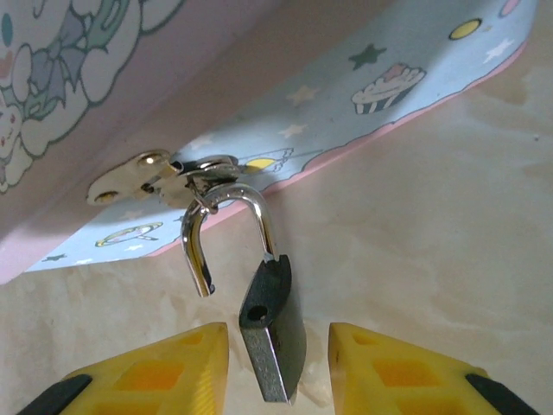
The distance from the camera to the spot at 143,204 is nine centimetres.
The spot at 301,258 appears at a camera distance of twelve centimetres.
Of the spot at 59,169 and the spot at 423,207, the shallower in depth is the spot at 59,169.
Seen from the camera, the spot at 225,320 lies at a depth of fourteen centimetres.
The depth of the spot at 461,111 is nine centimetres.
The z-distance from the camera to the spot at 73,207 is seven centimetres.
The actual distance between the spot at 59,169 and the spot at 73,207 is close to one centimetre.
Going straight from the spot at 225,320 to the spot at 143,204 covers seven centimetres.
